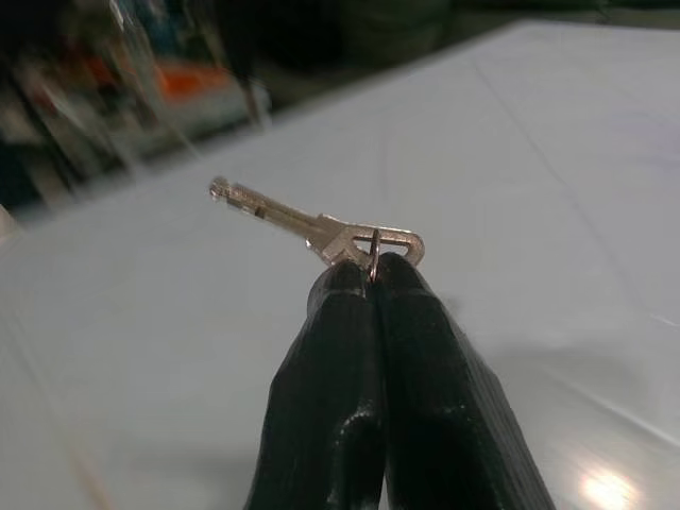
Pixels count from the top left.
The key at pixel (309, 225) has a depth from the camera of 113 millimetres.
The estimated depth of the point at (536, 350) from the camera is 174 millimetres.
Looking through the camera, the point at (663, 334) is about 175 millimetres away.
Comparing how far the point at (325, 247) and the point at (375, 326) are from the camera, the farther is the point at (325, 247).
